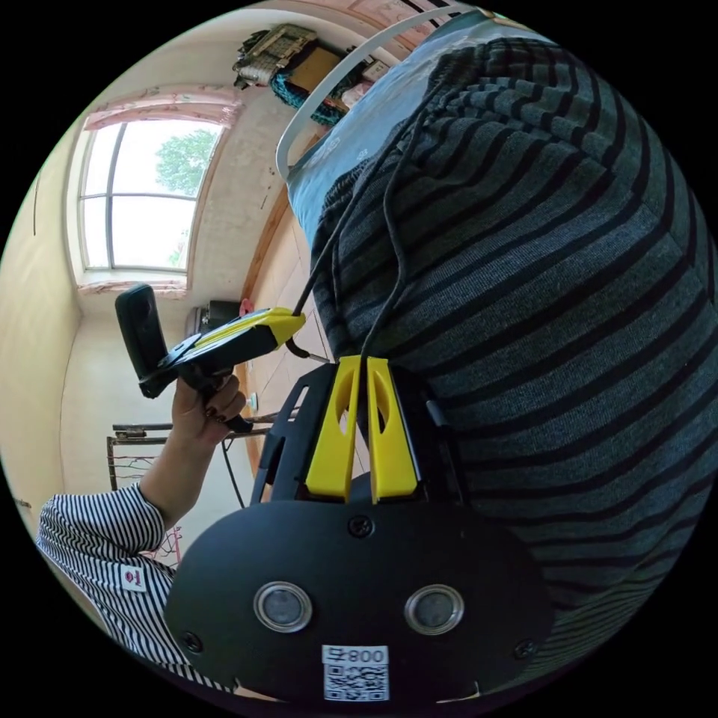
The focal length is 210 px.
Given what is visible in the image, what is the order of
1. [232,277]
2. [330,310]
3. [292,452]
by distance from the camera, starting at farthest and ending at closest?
[232,277] → [330,310] → [292,452]

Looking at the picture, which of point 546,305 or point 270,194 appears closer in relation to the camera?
point 546,305

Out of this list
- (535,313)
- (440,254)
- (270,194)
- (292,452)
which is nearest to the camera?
(292,452)

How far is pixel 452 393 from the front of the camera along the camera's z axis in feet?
0.440

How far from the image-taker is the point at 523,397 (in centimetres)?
10.1

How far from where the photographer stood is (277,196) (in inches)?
70.09

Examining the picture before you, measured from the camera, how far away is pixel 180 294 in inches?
92.51

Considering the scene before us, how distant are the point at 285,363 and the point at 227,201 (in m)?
1.947

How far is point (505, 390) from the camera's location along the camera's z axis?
0.356ft

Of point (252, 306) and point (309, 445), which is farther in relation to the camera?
point (252, 306)

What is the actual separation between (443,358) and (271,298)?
229.7cm

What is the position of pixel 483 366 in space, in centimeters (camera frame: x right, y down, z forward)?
(7.4, 0.0, 11.7)

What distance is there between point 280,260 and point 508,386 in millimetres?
2300

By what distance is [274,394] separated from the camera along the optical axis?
1.970 meters

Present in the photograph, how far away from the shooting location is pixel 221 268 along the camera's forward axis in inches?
91.88

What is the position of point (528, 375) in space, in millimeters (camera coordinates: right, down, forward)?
(95, 6, 99)

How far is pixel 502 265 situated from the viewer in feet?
0.333

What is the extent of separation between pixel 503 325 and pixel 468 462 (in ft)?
0.307

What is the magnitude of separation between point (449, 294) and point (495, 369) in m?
0.056

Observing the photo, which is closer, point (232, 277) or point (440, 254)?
point (440, 254)

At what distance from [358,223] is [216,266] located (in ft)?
10.355

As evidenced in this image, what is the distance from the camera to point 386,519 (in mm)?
46

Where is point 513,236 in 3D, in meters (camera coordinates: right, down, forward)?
(0.098, -0.083, 0.099)
